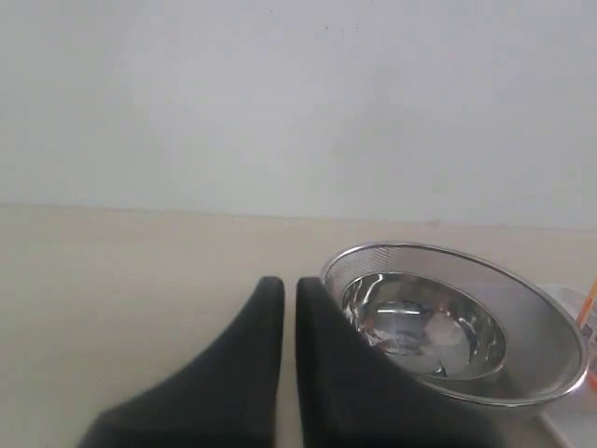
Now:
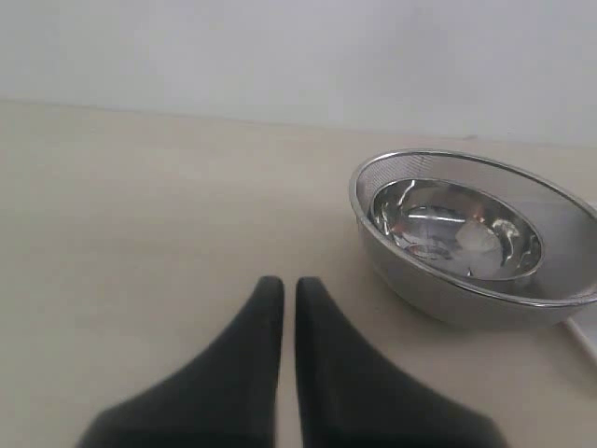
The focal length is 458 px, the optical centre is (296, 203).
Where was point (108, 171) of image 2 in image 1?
[73, 274]
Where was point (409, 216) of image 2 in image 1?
[379, 311]
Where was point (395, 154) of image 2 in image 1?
[360, 248]
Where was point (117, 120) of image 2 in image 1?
[84, 220]
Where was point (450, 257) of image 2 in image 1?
[420, 352]
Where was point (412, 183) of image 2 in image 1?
[379, 277]
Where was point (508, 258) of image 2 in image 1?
[475, 352]
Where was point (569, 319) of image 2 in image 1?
[542, 414]
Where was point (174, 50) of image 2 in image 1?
[145, 152]
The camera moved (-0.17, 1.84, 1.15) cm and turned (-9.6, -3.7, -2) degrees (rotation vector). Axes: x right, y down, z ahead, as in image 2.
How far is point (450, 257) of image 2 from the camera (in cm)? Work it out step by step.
Match in image 1: (420, 352)
Lens distortion: small
Corrected for the turn = (420, 352) rotated by (9.6, 3.7, 2) degrees = (443, 277)
Disparity in y = 277 - 257 = 20 px
Pixels from centre = 277 - 203 = 74 px
Depth = (focal length × move down - pixels from centre × move ahead) / disparity = (458 × 1.84 - 74 × 1.15) / 20 = (842.72 - 85.1) / 20 = 757.62 / 20 = 37.9 cm
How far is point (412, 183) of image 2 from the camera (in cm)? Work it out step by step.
Match in image 1: (379, 277)
Lens distortion: small
Corrected for the turn = (379, 277) rotated by (9.6, 3.7, 2) degrees = (407, 203)
Disparity in y = 203 - 183 = 20 px
Pixels from centre = 203 - 203 = 0 px
Depth = (focal length × move down - pixels from centre × move ahead) / disparity = (458 × 1.84 - 0 × 1.15) / 20 = (842.72 - 0) / 20 = 842.72 / 20 = 42.1 cm
